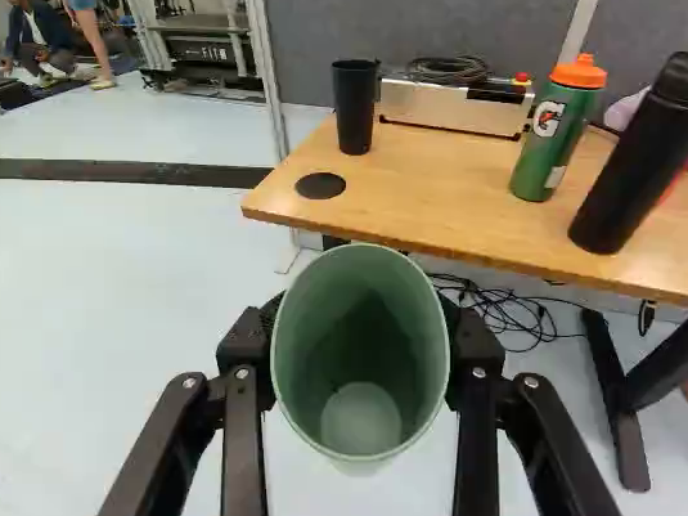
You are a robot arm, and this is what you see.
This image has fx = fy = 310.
[request] I want to know how far the black disc is from the camera.
[reply] 56.0 centimetres.
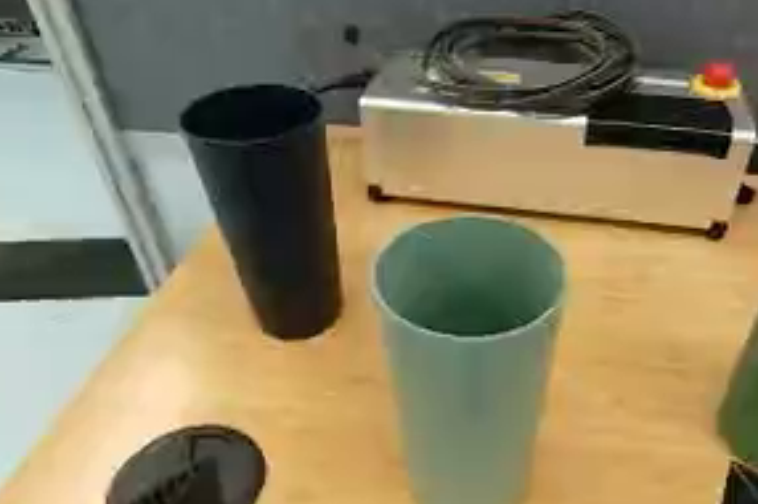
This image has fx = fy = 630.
[request] I want to know how far the black disc is from the camera.
[reply] 40.0 centimetres.
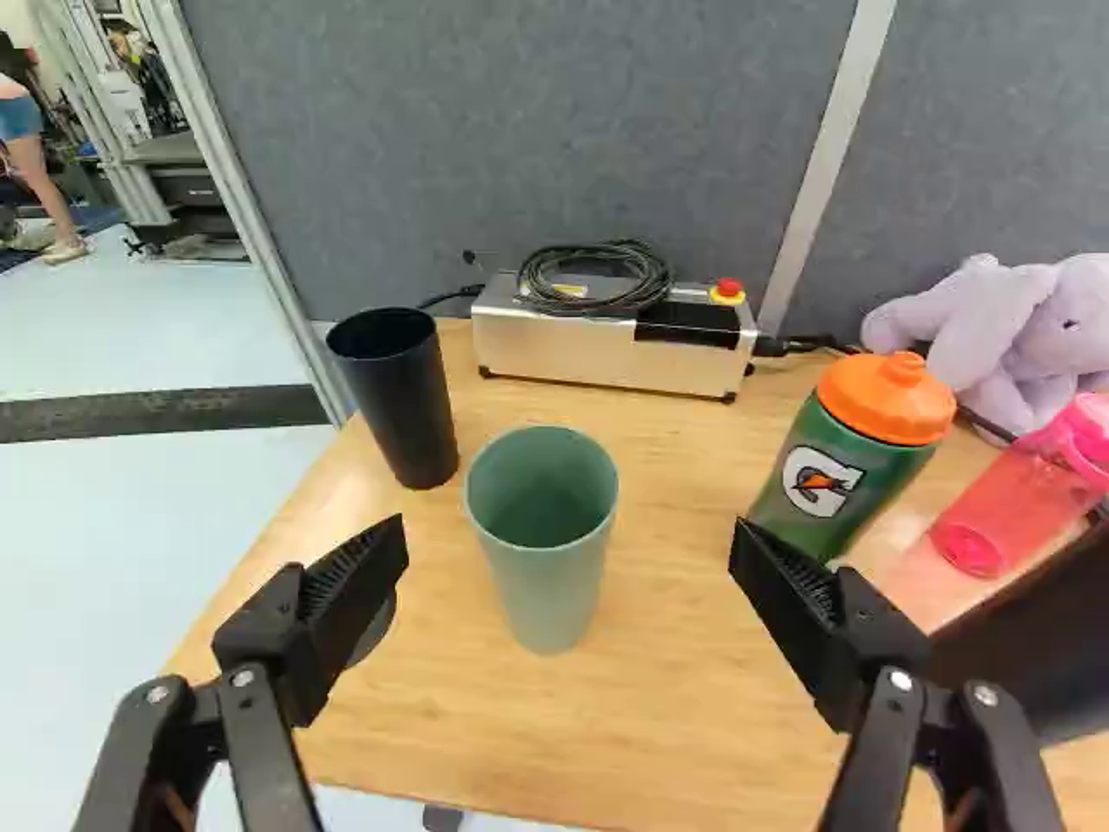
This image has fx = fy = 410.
[request] I want to know how far the green cup near [541, 484] is from the camera.
[reply] 29.2 centimetres.
